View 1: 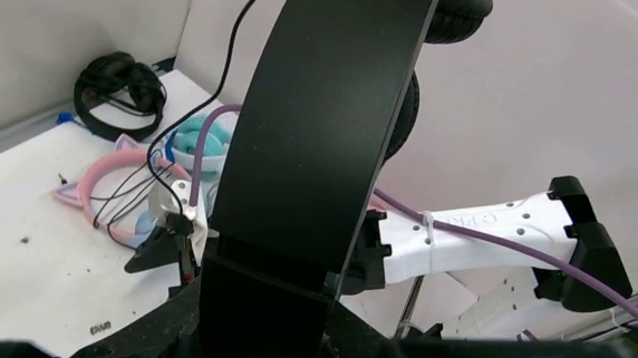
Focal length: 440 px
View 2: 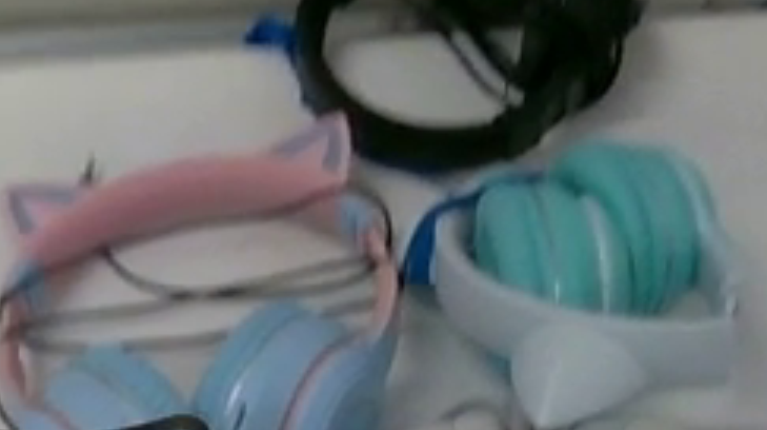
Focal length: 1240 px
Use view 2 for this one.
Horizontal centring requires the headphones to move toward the left.
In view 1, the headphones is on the left.
